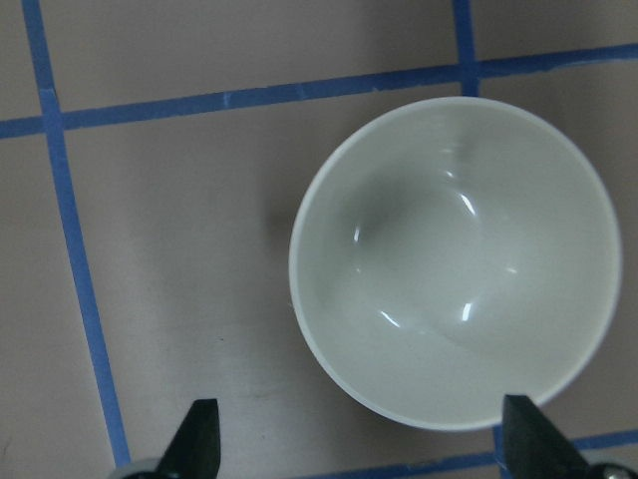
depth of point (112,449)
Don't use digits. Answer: eleven inches
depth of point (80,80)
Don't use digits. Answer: ten inches
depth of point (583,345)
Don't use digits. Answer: nine inches
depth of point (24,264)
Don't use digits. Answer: eleven inches
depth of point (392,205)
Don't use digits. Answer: eleven inches
